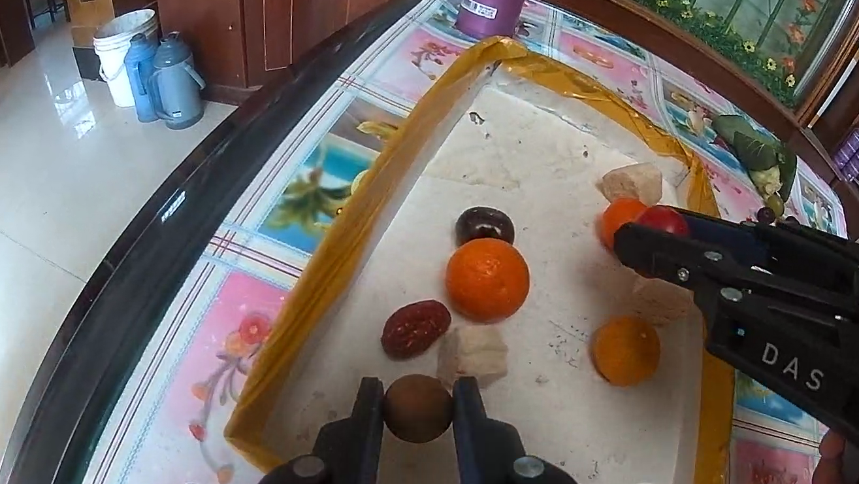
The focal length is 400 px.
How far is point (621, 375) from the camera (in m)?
0.16
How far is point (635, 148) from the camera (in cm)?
26.5
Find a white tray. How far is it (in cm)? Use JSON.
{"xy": [552, 143], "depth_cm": 25.8}
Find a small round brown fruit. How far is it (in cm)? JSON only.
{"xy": [417, 408], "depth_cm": 11.2}
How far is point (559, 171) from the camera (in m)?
0.25
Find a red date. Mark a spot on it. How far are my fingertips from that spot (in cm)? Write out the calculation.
Where the fingertips would meet: at (414, 390), depth: about 13.1 cm
Red date: at (415, 329), depth: about 15.4 cm
Forward = object depth - fingertip depth = 15.4 - 13.1 = 2.3 cm
Right of the fingertips: about 0.0 cm
Down from the fingertips: about -1.8 cm
Straight-line distance = sqrt(forward^2 + right^2 + down^2) = sqrt(2.3^2 + 0.0^2 + (-1.8)^2) = 2.9 cm
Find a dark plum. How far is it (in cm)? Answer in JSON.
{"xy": [485, 226], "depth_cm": 18.2}
